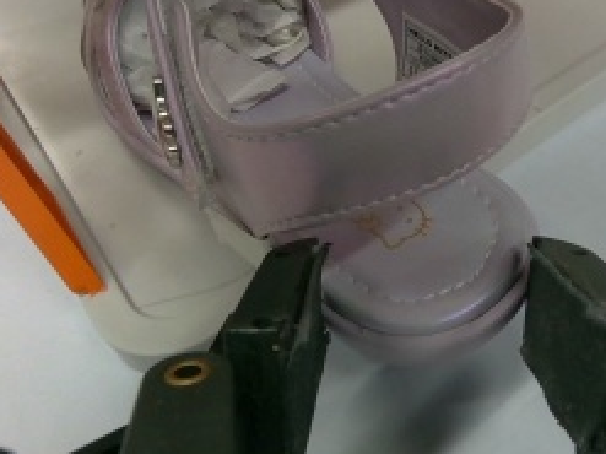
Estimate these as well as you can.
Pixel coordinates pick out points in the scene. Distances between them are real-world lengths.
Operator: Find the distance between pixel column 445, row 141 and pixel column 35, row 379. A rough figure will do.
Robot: about 12 cm
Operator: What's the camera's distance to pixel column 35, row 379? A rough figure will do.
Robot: about 14 cm
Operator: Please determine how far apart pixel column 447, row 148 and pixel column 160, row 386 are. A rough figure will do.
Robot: about 5 cm
